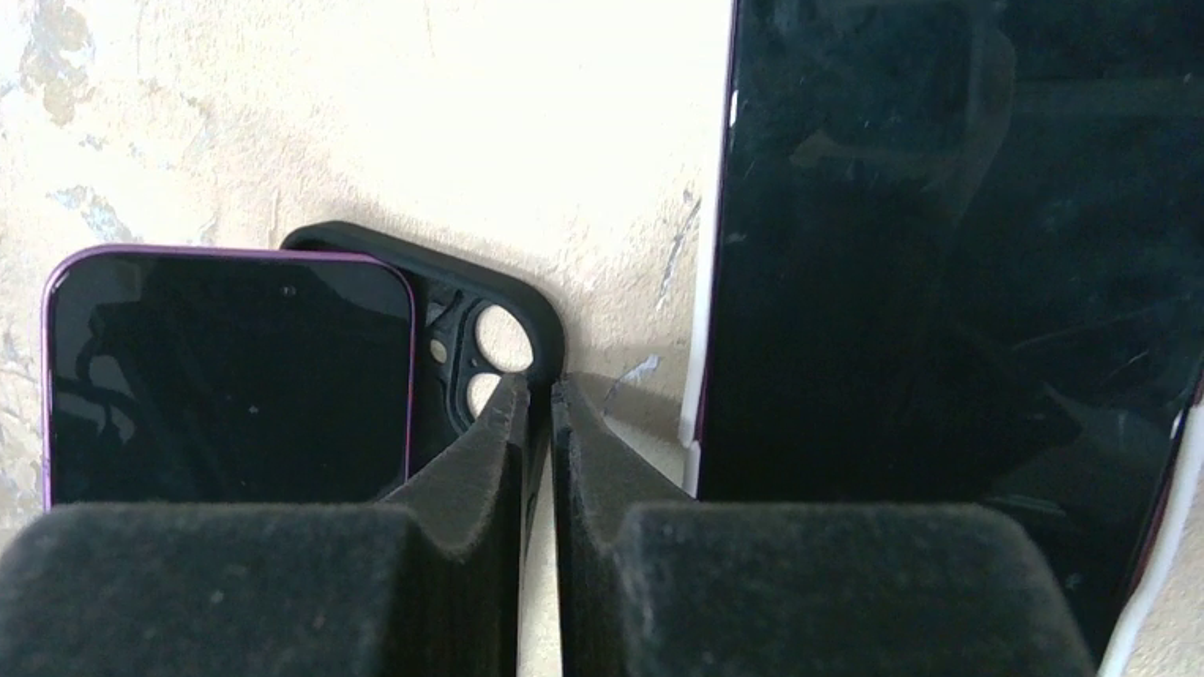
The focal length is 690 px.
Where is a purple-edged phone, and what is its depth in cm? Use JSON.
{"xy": [231, 354], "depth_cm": 14.3}
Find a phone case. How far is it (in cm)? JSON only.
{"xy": [458, 286], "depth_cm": 15.0}
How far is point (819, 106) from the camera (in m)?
0.104
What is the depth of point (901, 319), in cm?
10.9
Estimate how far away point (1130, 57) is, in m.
0.088
